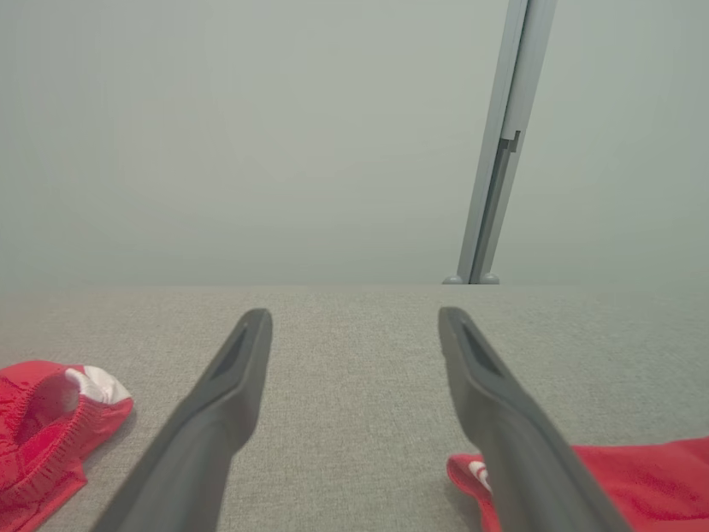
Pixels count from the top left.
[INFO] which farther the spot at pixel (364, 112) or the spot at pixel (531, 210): The spot at pixel (531, 210)
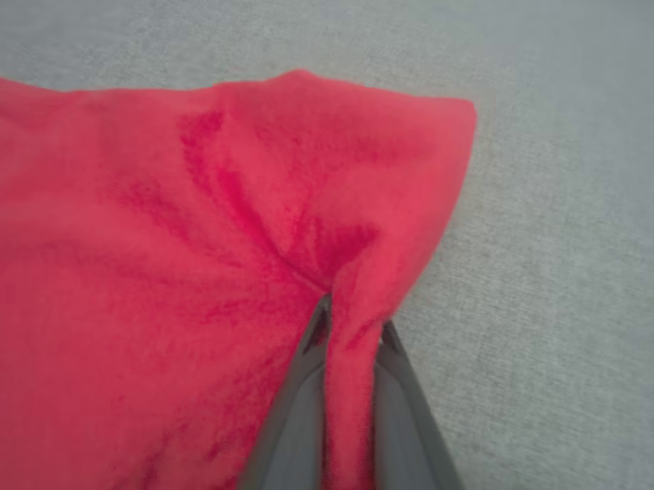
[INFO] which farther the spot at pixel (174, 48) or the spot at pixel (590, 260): The spot at pixel (174, 48)
